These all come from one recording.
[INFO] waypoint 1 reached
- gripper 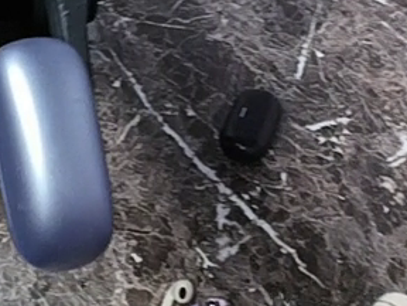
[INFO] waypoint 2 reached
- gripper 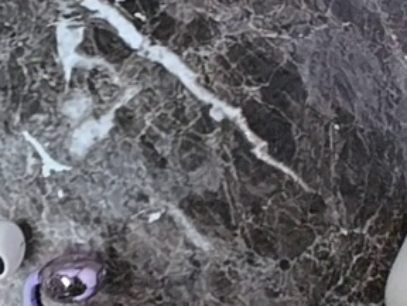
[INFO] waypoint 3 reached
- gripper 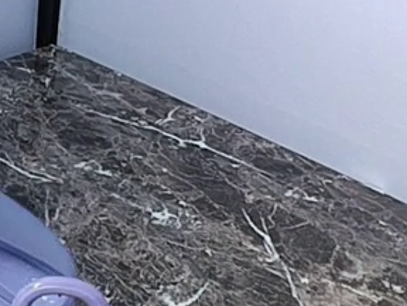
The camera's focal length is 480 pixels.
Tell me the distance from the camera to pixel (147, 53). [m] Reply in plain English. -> The depth of pixel (147, 53) is 0.769 metres.
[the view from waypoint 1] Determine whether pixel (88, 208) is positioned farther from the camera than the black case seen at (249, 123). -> No.
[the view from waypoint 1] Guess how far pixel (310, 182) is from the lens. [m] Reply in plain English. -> The z-distance from the camera to pixel (310, 182) is 0.358 metres.
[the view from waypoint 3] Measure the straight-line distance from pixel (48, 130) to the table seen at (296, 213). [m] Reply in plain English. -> As the crow flies, pixel (48, 130) to the table seen at (296, 213) is 0.316 metres.
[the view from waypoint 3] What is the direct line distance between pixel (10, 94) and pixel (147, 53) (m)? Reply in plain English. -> Measured in 3D, the distance from pixel (10, 94) to pixel (147, 53) is 0.238 metres.
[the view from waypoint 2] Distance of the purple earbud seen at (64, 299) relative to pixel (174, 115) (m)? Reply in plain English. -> Going straight from pixel (174, 115) to the purple earbud seen at (64, 299) covers 0.062 metres.
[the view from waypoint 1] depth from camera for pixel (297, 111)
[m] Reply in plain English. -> Relative to the camera, pixel (297, 111) sits at a depth of 0.397 metres.
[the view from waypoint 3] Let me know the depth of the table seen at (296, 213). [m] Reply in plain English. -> The table seen at (296, 213) sits 0.555 metres from the camera.
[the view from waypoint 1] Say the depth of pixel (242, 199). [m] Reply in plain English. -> Pixel (242, 199) lies at roughly 0.349 metres from the camera.
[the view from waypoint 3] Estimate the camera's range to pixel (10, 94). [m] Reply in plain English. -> In camera coordinates, pixel (10, 94) has a depth of 0.637 metres.
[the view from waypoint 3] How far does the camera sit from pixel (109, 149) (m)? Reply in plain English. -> The camera sees pixel (109, 149) at a depth of 0.580 metres.
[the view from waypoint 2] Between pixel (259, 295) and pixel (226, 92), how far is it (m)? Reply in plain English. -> The direct distance between pixel (226, 92) and pixel (259, 295) works out to 0.062 metres.
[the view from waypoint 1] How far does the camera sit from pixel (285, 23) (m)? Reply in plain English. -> The depth of pixel (285, 23) is 0.463 metres.
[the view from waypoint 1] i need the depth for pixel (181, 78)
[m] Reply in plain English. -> The distance from the camera to pixel (181, 78) comes out to 0.417 metres.
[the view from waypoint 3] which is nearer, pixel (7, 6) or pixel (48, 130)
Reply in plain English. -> Of pixel (7, 6) and pixel (48, 130), the lower depth value goes to pixel (48, 130).
